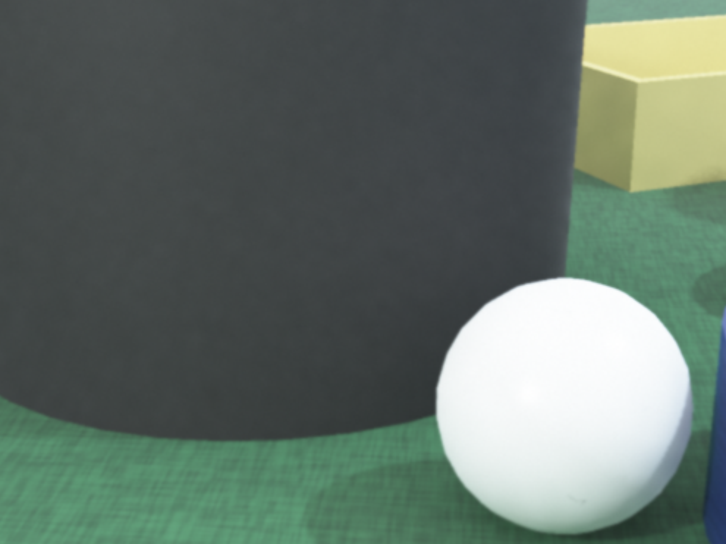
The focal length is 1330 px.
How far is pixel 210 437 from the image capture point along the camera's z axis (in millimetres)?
345

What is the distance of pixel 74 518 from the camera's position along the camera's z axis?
30.7 centimetres

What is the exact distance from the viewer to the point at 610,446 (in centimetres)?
27.0

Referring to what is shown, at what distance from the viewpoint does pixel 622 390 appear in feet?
0.887

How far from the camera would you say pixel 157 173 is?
1.054 feet

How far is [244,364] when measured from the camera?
0.337 m

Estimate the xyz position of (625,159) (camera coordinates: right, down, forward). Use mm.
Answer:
(113, -48, 572)

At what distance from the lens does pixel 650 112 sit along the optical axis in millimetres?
564

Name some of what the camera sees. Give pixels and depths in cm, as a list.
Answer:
- pot (242, 160): 31.9 cm
- ball (565, 406): 26.9 cm

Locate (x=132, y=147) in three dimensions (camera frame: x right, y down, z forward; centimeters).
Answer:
(-5.5, -3.0, 32.0)

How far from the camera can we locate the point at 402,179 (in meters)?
0.330
